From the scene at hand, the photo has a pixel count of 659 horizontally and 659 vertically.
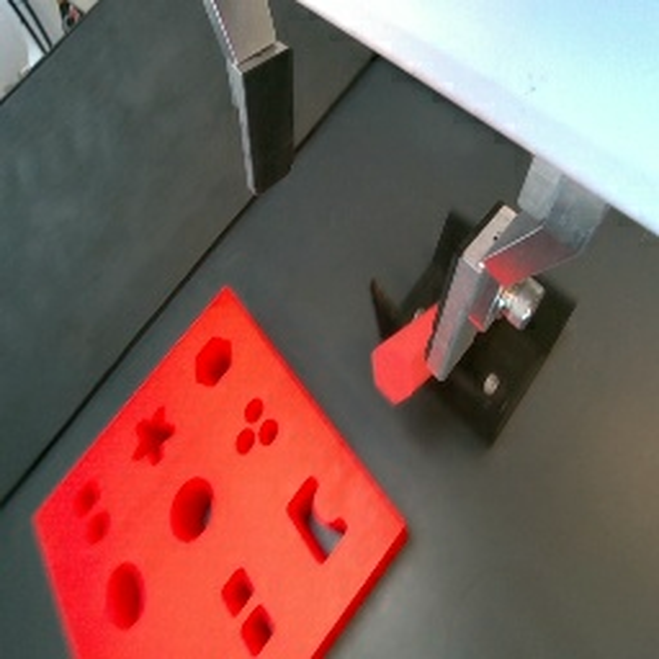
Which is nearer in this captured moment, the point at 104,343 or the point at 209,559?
the point at 209,559

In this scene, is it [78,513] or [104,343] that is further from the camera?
[104,343]

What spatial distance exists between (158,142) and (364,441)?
1.054ft

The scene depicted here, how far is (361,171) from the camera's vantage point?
17.97 inches

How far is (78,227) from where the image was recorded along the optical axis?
41.7cm

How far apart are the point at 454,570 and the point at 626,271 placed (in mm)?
243

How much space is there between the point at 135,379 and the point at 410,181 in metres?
0.340

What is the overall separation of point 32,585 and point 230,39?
435 mm

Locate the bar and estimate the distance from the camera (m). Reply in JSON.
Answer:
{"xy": [397, 359], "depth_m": 0.248}

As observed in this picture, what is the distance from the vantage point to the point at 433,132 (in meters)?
0.450

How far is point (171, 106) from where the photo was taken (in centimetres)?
43.4

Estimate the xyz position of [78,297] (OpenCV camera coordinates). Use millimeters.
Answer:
(-258, -28, 424)

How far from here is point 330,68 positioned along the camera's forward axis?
48.8cm

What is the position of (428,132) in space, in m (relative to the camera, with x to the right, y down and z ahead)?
(0.120, -0.169, 0.452)

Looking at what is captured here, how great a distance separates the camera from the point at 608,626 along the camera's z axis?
0.269 metres

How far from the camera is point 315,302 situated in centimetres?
41.4

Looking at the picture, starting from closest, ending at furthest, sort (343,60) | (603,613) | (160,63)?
(603,613) → (160,63) → (343,60)

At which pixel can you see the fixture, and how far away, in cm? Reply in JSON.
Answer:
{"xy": [529, 364], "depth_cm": 33.3}

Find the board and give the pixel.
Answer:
(207,503)

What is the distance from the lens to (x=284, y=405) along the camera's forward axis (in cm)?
32.8
